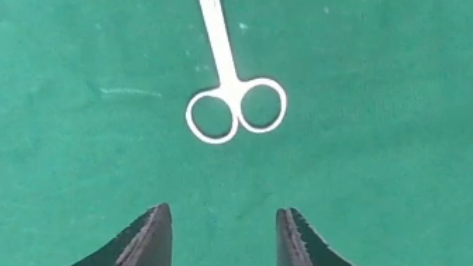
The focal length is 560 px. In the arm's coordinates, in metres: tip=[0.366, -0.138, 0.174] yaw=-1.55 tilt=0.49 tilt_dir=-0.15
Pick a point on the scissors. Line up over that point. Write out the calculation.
Scissors: pixel (234, 87)
Going straight down, the gripper lands at: (213, 69)
Offset right in the image ≈ 0.012 m
Offset up in the image ≈ -0.010 m
Image right, in the arm's axes = (cos(yaw), sin(yaw)) = (cos(-1.55), sin(-1.55)) = (0.021, -1.000)
Image up, in the arm's axes = (-sin(yaw), cos(yaw)) = (1.000, 0.021)
Move = offset right × image right + offset up × image up = 0.012 × (0.021, -1.000) + (-0.010) × (1.000, 0.021) = (-0.010, -0.012) m
New position = tip + move = (0.366, -0.138) + (-0.010, -0.012) = (0.356, -0.150) m
Distance to move = √((-0.010)² + (-0.012)²) = 0.016 m
Already lined up (within 0.02 m)? 0.016 < 0.02, so yes
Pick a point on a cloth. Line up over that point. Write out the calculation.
Cloth: pixel (4, 52)
Going straight down, the gripper lands at: (213, 69)
Offset right in the image ≈ -0.106 m
Offset up in the image ≈ 0.010 m
Image right, in the arm's axes = (cos(yaw), sin(yaw)) = (cos(-1.55), sin(-1.55)) = (0.021, -1.000)
Image up, in the arm's axes = (-sin(yaw), cos(yaw)) = (1.000, 0.021)
Move = offset right × image right + offset up × image up = -0.106 × (0.021, -1.000) + 0.010 × (1.000, 0.021) = (0.008, 0.106) m
New position = tip + move = (0.366, -0.138) + (0.008, 0.106) = (0.374, -0.032) m
Distance to move = √(0.008² + 0.106²) = 0.106 m
Already lined up (within 0.02 m)? 0.106 ≥ 0.02, so no
